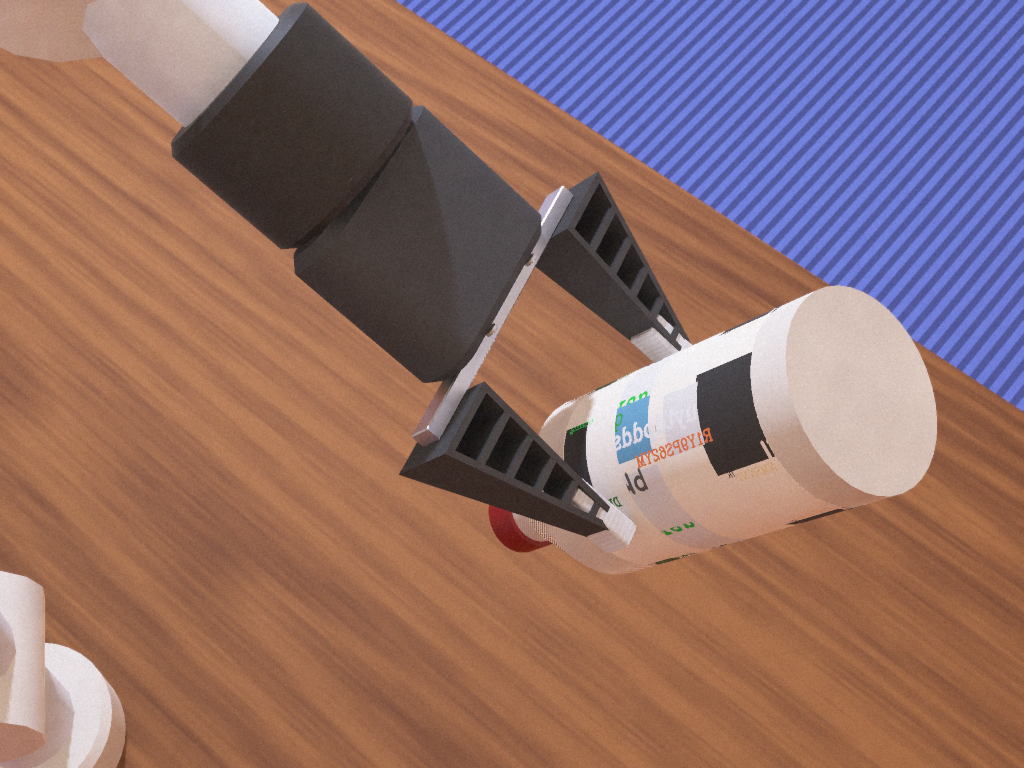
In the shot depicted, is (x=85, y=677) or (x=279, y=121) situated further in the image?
(x=85, y=677)

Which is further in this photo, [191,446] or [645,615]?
[191,446]

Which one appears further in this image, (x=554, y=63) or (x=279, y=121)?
(x=554, y=63)

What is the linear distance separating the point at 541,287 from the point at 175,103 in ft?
1.306

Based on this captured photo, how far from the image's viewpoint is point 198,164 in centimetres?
46.5

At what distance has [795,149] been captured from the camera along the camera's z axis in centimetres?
191.7

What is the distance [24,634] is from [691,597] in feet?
1.052

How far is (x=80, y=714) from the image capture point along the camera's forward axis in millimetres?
690

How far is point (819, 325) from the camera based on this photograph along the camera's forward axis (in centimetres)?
46.7

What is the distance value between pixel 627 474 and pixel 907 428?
94 mm

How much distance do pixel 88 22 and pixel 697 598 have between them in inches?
16.97

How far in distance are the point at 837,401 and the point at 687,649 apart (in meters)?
0.304

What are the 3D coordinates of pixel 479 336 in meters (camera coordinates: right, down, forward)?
(-0.011, -0.016, 0.489)

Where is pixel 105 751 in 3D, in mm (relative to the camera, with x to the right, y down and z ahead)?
(-187, 169, 690)

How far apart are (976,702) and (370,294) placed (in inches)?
16.18

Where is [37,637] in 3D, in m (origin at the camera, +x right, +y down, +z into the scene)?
(-0.198, 0.106, 0.625)

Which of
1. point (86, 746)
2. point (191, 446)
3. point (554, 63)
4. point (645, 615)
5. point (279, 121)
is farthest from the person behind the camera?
point (554, 63)

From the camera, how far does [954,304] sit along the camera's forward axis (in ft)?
5.913

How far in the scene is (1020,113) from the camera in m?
1.941

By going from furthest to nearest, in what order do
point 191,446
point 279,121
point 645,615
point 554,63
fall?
point 554,63, point 191,446, point 645,615, point 279,121

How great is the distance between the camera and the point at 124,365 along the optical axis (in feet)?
2.690

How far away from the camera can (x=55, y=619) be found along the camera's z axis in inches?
29.51

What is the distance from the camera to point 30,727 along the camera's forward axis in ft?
1.972
